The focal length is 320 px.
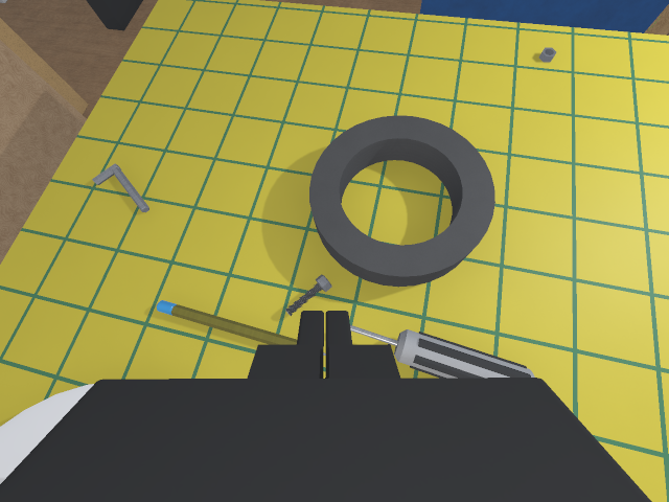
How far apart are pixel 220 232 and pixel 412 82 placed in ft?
0.63

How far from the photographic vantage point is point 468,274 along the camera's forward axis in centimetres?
20.4

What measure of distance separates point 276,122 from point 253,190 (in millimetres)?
63

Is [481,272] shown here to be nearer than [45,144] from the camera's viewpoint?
Yes

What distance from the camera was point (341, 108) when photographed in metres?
0.26

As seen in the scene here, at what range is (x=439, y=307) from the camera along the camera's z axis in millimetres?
199

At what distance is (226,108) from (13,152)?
1.558 feet

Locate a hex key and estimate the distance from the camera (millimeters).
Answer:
(124, 183), 241 millimeters

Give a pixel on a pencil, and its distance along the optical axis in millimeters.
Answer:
(224, 324), 198 millimeters

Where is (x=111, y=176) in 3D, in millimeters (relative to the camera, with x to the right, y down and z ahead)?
(-172, -58, 249)

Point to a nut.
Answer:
(547, 54)

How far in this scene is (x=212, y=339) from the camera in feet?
0.66

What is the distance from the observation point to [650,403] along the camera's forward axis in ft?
0.57

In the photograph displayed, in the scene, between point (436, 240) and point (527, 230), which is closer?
point (436, 240)

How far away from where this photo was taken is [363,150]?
21.5cm

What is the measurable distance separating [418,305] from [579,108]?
0.20 m

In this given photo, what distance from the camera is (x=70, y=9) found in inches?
71.19

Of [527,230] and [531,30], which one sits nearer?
[527,230]

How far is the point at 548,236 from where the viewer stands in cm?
20.9

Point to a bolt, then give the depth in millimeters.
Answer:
(309, 294), 200 millimeters

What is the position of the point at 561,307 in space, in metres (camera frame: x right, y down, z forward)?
(0.136, 0.034, 0.194)

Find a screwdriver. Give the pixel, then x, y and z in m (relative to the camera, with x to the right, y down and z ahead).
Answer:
(447, 357), at (0.060, 0.056, 0.171)
